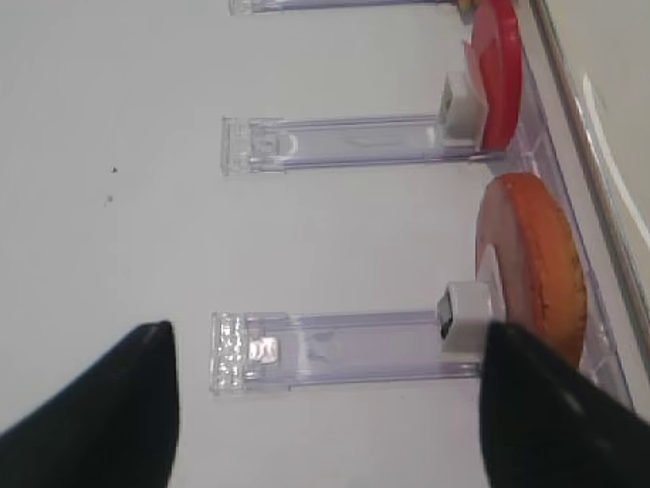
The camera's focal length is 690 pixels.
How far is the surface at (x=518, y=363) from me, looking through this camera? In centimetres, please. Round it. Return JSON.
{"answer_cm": 10}
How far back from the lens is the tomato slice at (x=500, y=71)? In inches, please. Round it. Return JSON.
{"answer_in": 13}
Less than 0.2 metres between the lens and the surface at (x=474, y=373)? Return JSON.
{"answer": false}
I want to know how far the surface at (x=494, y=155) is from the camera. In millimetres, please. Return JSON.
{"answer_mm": 392}
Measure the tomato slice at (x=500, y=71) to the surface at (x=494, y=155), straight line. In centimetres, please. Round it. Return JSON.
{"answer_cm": 6}
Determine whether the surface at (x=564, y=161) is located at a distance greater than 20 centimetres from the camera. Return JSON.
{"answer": true}
